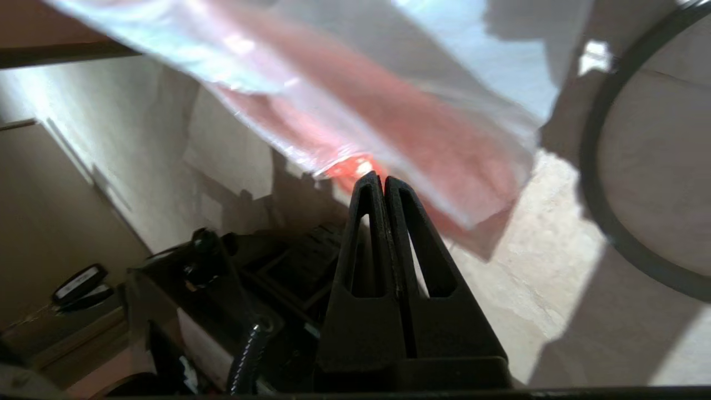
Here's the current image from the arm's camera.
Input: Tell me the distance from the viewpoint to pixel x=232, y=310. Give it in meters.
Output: Looks like 0.353 m.
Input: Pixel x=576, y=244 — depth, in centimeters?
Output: Pixel x=576, y=244 sits about 34.3 cm away.
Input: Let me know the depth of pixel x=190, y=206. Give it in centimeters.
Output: 73.3 cm.
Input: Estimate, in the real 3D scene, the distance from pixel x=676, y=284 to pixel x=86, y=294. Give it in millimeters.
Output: About 594 mm apart.
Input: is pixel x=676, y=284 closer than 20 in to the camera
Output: yes
